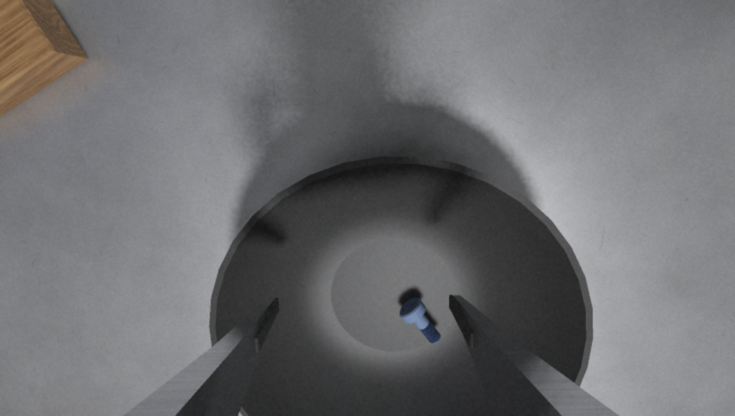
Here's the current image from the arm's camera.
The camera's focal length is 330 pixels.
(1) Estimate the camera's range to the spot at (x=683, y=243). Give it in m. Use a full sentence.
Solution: The spot at (x=683, y=243) is at a depth of 0.189 metres.
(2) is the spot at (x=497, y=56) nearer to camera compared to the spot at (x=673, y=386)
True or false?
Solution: True
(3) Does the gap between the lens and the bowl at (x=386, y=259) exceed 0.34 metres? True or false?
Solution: False
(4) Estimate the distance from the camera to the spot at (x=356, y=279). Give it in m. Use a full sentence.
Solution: As far as I can tell, the spot at (x=356, y=279) is 0.200 metres from the camera.
